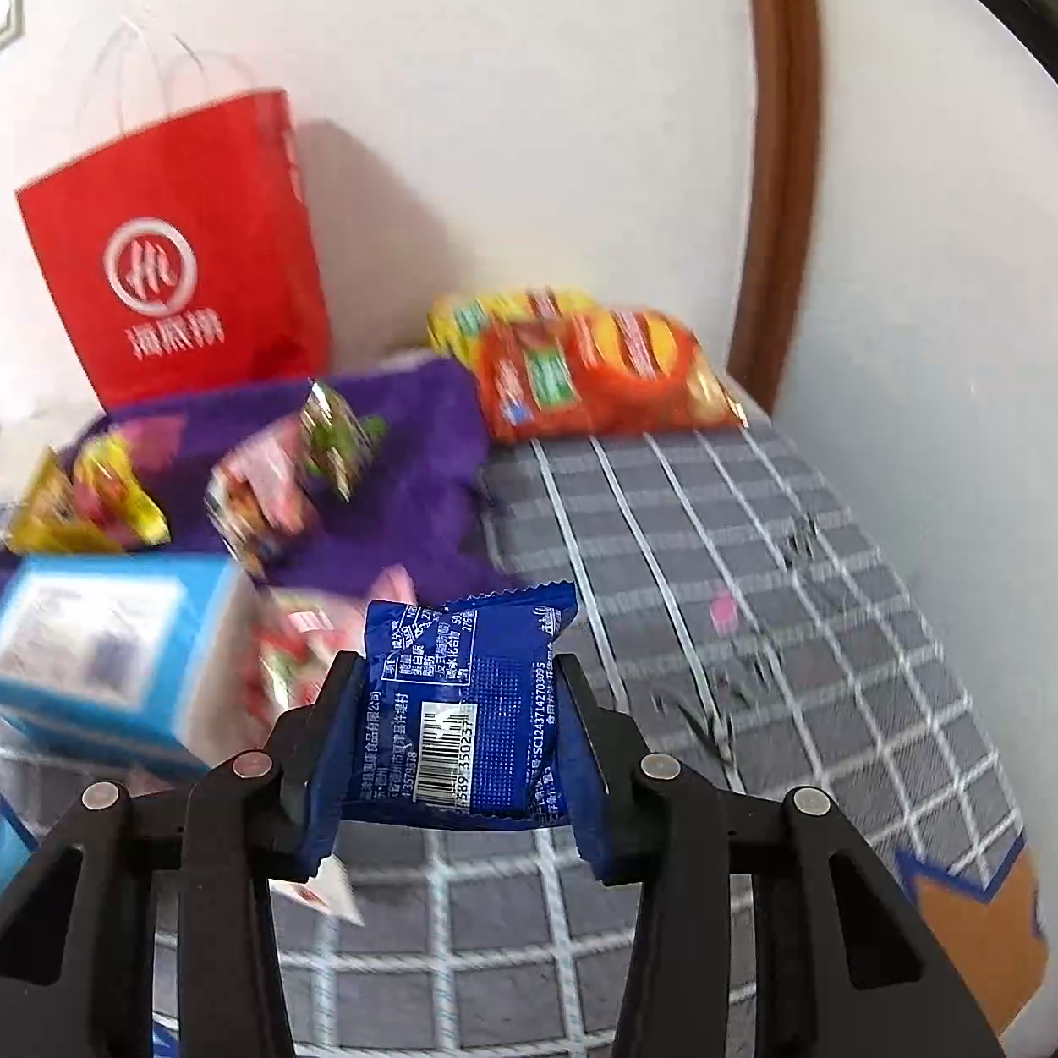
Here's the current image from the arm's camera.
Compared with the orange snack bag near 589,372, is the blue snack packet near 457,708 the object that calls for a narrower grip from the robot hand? yes
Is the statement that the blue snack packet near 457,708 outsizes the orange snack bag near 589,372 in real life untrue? yes
